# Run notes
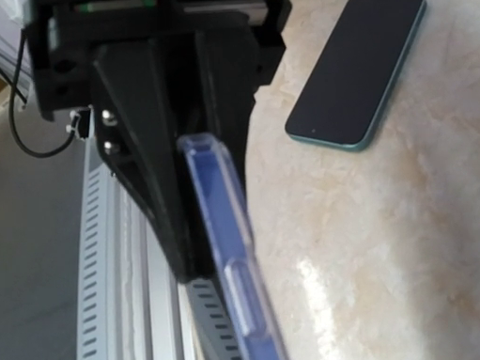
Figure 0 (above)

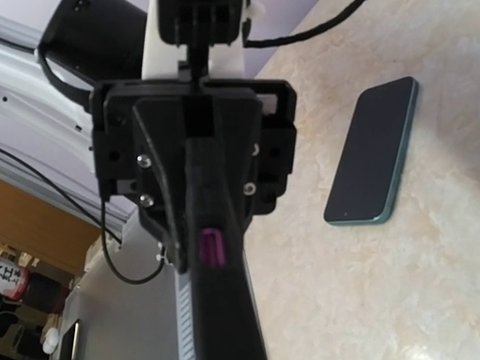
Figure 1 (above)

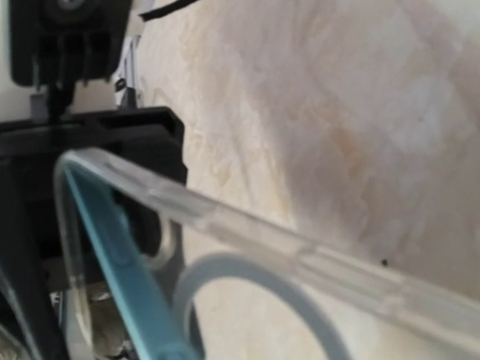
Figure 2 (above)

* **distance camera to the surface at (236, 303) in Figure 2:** 258 millimeters
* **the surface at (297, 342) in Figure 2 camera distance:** 203 millimeters
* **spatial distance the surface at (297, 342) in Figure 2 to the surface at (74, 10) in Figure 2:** 159 millimeters
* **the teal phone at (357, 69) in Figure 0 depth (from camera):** 352 millimeters
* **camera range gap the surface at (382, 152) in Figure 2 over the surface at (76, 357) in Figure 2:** 53 millimeters
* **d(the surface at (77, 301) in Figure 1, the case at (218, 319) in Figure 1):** 928 millimeters
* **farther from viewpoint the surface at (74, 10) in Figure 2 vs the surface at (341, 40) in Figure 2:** the surface at (341, 40) in Figure 2
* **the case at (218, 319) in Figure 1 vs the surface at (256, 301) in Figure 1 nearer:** the case at (218, 319) in Figure 1
